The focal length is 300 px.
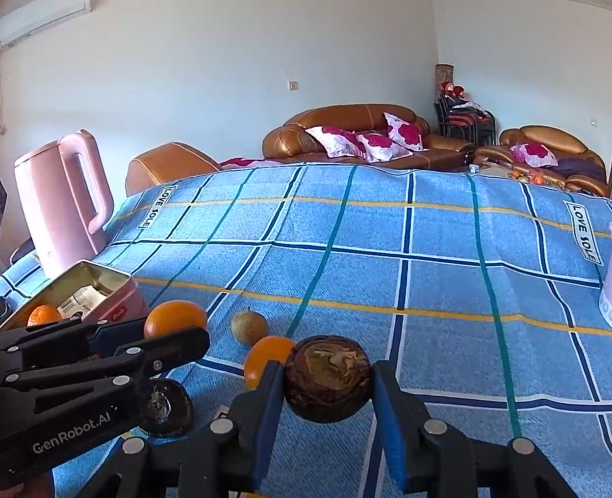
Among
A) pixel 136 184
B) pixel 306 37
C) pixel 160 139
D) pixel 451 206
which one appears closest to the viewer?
pixel 451 206

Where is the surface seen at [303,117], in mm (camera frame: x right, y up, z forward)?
(-33, 1179, 2520)

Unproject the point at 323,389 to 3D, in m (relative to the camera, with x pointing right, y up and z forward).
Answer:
(0.006, -0.050, 0.100)

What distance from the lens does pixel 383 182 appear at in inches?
14.05

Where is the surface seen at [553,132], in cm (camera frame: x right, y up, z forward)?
(274.6, 147.2, 237.6)

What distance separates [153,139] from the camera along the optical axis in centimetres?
201.4

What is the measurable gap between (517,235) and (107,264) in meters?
0.529

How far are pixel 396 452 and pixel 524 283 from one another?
241 mm

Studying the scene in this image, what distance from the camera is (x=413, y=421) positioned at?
2.70 inches

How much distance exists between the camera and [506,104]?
2943 mm

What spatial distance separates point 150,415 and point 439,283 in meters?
0.241

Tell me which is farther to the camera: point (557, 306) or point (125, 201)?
point (125, 201)

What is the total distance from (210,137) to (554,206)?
2438 mm

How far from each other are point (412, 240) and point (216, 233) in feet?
0.767

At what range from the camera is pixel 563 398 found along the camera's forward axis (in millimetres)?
119

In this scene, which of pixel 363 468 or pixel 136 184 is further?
pixel 136 184

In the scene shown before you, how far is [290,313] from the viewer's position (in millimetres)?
236

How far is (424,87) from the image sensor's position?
3.465 metres

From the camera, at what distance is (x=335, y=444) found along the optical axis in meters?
0.133

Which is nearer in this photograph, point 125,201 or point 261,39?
point 125,201

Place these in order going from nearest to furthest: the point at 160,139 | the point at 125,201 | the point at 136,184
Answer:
1. the point at 125,201
2. the point at 136,184
3. the point at 160,139

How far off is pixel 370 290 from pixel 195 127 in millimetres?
2380

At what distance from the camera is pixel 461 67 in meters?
3.246
